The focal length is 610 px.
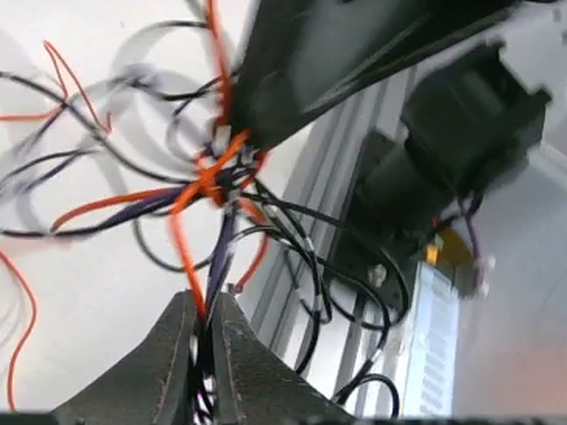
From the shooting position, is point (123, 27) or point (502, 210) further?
point (502, 210)

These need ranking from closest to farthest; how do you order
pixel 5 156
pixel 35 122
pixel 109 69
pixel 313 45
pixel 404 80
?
pixel 313 45, pixel 5 156, pixel 35 122, pixel 109 69, pixel 404 80

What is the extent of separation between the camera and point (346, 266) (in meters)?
0.455

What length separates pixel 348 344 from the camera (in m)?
0.416

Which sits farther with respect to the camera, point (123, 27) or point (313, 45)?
point (123, 27)

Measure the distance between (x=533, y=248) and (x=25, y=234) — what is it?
1.615ft

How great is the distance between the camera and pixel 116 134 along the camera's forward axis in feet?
1.369

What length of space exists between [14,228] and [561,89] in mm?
349

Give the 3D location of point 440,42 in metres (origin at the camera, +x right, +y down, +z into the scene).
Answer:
(0.039, -0.043, 0.162)

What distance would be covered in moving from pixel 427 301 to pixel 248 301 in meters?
0.164

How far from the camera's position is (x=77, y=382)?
0.969 ft

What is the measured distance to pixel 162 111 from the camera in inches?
18.10

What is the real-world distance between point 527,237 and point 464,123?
0.263 m

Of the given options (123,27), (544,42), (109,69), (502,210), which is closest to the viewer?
(544,42)

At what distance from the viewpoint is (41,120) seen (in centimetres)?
38.8

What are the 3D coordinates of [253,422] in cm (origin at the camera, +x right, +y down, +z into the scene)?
(-0.4, 2.6, 7.4)

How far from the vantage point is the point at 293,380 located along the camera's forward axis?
0.091 metres

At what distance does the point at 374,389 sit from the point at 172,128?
0.234 metres

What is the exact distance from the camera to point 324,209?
49.0 centimetres

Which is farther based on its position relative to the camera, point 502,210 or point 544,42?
point 502,210

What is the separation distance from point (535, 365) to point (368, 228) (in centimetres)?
17.9

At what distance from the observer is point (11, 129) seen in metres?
0.369

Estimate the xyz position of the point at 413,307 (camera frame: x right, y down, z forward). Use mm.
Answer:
(97, 73, 476)
